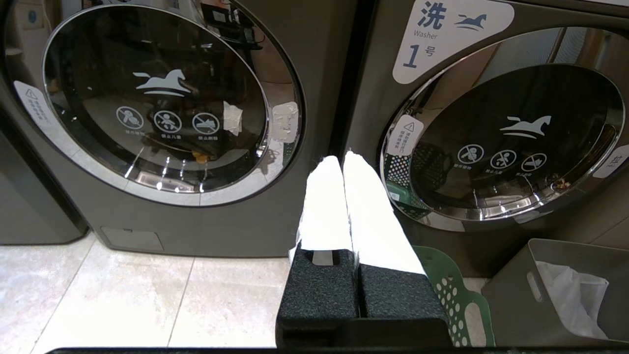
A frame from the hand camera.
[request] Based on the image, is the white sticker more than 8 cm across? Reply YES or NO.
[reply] NO
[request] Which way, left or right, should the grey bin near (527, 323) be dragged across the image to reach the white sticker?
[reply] left
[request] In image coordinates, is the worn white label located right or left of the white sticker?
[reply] right
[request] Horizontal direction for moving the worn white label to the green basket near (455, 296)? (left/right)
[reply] left
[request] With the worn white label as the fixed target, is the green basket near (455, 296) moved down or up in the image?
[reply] up
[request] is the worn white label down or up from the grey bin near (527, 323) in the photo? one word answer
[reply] up
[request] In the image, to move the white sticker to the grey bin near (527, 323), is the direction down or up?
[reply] down
